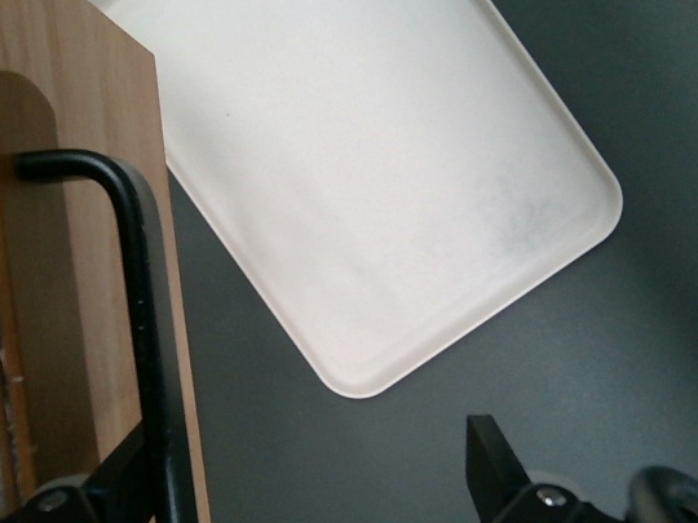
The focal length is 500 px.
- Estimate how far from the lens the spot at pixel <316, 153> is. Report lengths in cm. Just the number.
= 38.4
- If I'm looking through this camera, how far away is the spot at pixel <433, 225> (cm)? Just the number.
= 38.4
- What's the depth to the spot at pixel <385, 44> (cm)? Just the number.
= 37.4
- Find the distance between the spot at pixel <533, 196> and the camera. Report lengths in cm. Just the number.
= 37.7
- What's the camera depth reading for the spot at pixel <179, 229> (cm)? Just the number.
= 39.5
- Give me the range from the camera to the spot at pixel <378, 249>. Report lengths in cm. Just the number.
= 38.7
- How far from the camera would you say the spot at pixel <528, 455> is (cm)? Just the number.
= 39.6
